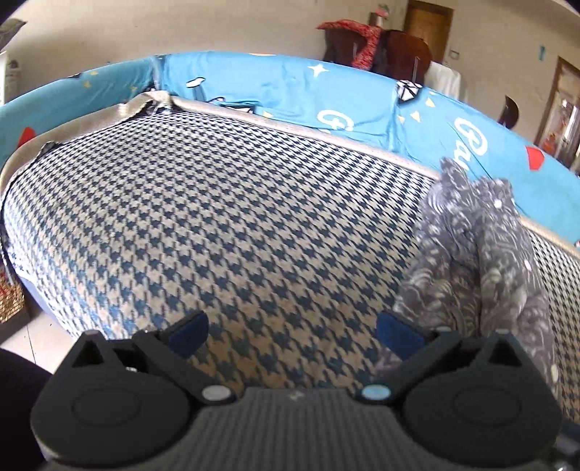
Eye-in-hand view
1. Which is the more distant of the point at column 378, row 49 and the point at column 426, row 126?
That's the point at column 378, row 49.
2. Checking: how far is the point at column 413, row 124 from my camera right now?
That's 47.7 centimeters.
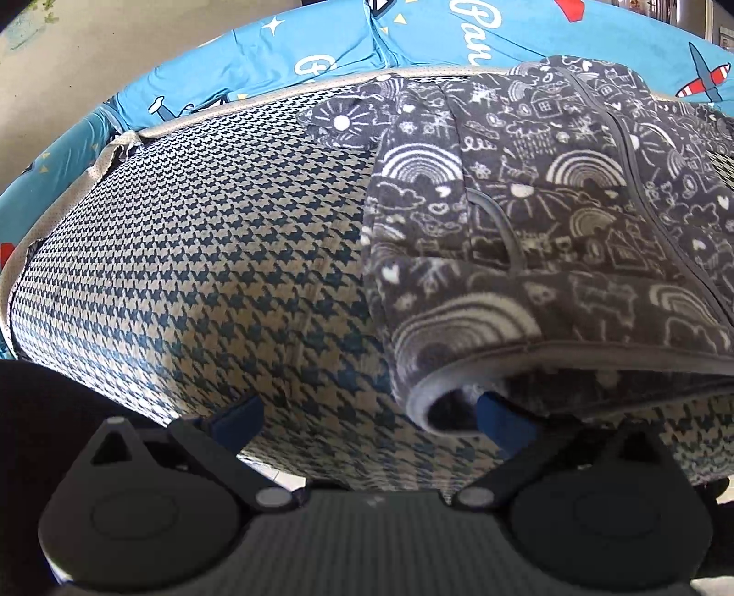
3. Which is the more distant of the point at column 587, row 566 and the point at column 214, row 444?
That's the point at column 214, row 444.
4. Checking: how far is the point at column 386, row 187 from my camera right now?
That's 24.3 centimeters.
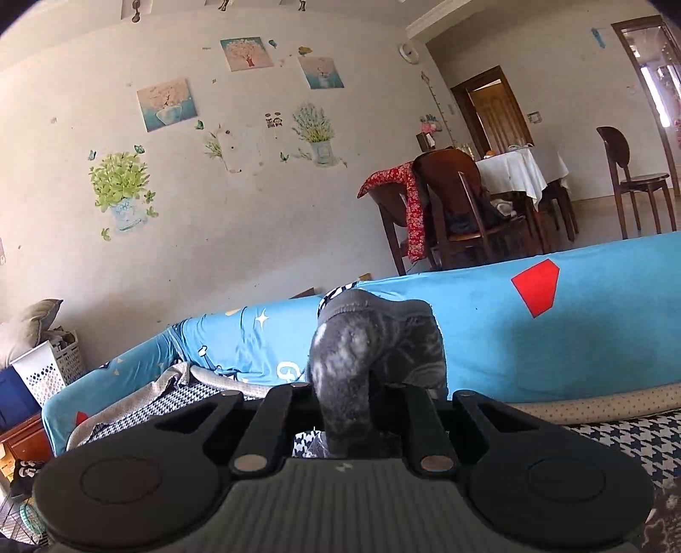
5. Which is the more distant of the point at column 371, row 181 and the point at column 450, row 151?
That's the point at column 371, row 181.
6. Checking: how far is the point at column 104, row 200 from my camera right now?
That's 116.6 centimeters.
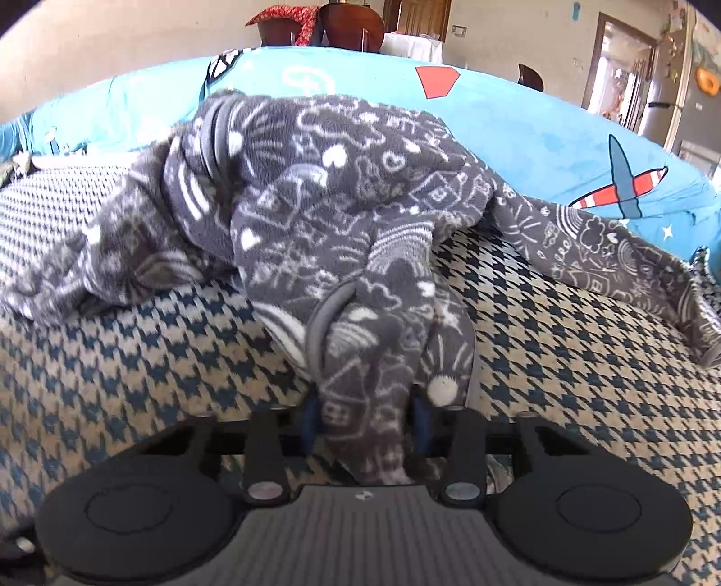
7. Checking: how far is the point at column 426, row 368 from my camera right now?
That's 15.8 centimeters.
